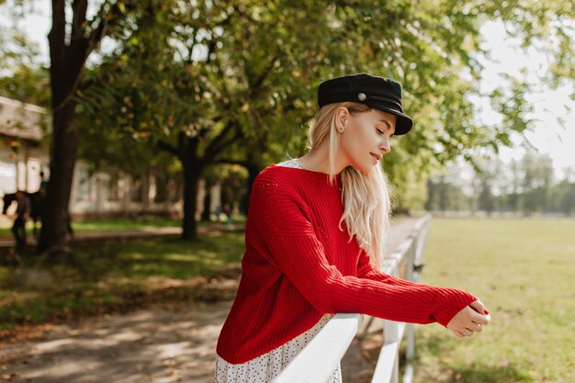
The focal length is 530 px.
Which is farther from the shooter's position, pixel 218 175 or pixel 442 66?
pixel 218 175

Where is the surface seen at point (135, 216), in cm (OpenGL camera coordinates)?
(-956, -156, -3331)

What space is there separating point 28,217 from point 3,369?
979cm

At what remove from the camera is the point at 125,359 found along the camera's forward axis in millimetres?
5406

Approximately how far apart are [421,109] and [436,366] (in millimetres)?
3142

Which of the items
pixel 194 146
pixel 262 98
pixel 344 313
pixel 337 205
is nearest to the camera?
pixel 344 313

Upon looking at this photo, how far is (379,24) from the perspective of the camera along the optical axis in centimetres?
550

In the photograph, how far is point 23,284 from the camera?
909cm

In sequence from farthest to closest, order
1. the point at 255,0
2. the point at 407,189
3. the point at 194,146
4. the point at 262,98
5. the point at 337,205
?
the point at 407,189 → the point at 194,146 → the point at 255,0 → the point at 262,98 → the point at 337,205

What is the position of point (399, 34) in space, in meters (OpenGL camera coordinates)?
(1.16, 1.63, -5.50)

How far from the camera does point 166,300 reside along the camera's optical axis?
8.54 metres

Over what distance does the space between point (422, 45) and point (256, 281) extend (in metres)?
4.77

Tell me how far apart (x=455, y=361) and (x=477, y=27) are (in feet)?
12.1

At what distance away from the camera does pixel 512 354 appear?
5629 mm

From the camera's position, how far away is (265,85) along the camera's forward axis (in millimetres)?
6453

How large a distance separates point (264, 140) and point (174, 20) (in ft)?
6.87

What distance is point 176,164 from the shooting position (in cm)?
2938

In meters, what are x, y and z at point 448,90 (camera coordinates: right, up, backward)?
(1.93, 1.21, -6.34)

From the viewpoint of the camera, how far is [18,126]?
6.98 meters

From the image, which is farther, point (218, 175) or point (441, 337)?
point (218, 175)

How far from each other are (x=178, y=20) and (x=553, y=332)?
21.1 feet

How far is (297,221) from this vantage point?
147 centimetres

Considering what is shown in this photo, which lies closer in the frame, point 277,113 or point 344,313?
point 344,313
